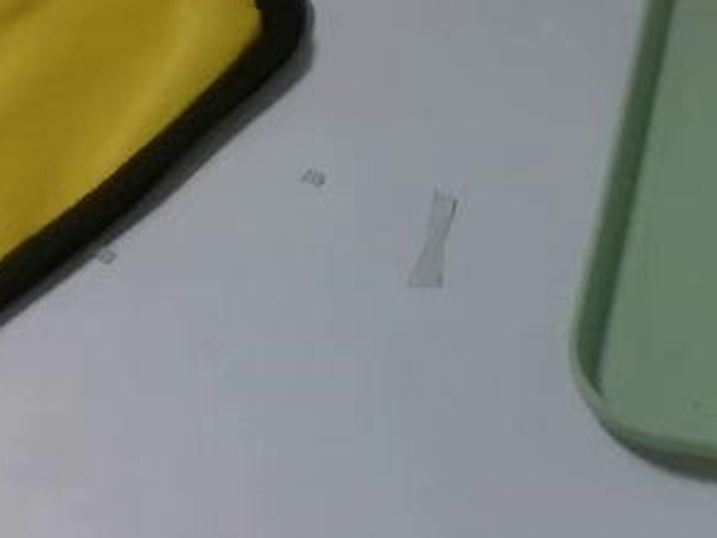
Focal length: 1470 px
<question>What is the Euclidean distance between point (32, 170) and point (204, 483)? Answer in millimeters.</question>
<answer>about 129 mm</answer>
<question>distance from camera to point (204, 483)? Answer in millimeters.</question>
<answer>about 418 mm</answer>
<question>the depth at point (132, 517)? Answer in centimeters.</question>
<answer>about 41.4 cm</answer>
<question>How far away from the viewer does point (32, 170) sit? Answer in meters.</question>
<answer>about 0.485 m</answer>
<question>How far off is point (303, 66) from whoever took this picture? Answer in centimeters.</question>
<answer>about 50.8 cm</answer>
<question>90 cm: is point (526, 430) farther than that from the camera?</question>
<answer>no</answer>
